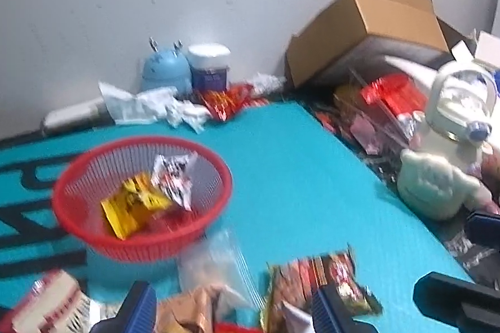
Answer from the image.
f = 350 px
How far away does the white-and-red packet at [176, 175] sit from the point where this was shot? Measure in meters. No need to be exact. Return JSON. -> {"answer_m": 0.38}
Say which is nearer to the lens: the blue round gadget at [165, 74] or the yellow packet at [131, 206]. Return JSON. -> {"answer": "yellow packet"}
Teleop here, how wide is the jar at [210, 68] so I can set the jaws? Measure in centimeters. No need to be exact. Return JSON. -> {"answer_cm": 7}
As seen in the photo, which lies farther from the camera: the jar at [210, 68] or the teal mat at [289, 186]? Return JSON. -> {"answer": "jar"}
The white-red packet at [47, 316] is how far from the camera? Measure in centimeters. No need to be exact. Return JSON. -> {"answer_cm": 21}
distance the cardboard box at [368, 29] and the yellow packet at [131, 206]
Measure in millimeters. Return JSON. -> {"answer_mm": 419}
